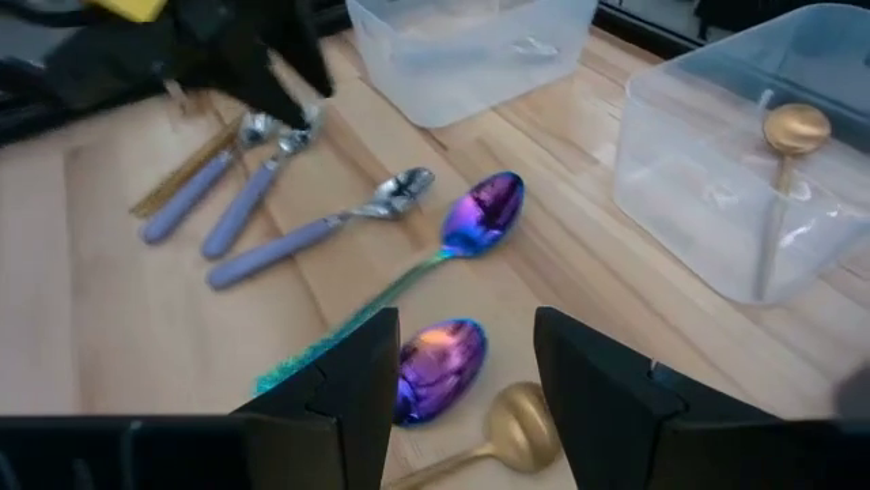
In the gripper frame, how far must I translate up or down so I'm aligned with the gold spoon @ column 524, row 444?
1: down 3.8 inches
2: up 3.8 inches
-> 1
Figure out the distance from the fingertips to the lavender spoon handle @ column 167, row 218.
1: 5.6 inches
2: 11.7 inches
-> 2
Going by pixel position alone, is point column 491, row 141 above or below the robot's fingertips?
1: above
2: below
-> 1
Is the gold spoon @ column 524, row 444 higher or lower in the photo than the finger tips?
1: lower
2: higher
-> 1
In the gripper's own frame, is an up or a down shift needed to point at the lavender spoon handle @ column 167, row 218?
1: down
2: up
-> 1
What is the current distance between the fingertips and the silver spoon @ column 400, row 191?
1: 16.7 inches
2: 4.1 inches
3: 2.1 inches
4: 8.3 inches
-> 4
